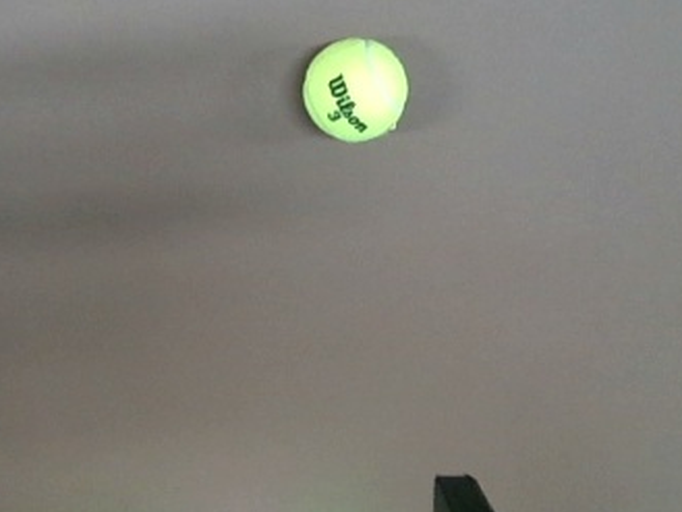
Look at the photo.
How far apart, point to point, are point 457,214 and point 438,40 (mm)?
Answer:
They're about 130 mm apart.
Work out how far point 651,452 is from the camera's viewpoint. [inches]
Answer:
27.8 in or so.
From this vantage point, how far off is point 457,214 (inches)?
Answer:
It's 23.9 in away.
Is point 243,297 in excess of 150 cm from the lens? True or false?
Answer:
False.
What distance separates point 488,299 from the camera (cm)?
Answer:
The camera is 63.9 cm from point 488,299.
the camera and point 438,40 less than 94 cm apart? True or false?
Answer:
True.
